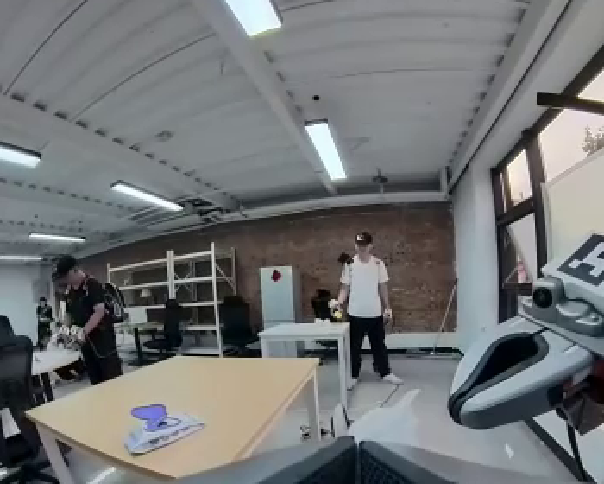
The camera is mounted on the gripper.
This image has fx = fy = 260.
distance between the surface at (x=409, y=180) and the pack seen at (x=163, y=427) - 457 cm
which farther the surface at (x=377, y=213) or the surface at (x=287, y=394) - the surface at (x=377, y=213)
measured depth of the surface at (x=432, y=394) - 217 cm
